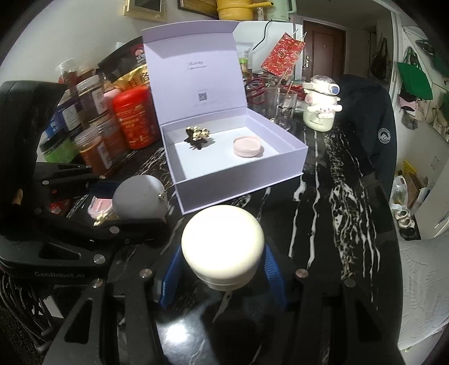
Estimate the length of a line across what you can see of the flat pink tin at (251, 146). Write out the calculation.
Physical size ≈ 5.9 cm
Edges: (233, 148), (262, 145)
Size in the image = √((262 − 233)² + (148 − 145)²) = 29 px
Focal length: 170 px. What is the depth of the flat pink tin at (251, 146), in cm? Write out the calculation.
Depth = focal length × physical size / size in the image = 170 × 5.9 / 29 = 34.6 cm
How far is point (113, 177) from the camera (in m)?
0.333
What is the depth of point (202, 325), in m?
0.143
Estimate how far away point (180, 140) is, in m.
0.397
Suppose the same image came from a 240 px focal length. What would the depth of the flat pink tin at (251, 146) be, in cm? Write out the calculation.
Depth = focal length × physical size / size in the image = 240 × 5.9 / 29 = 48.8 cm
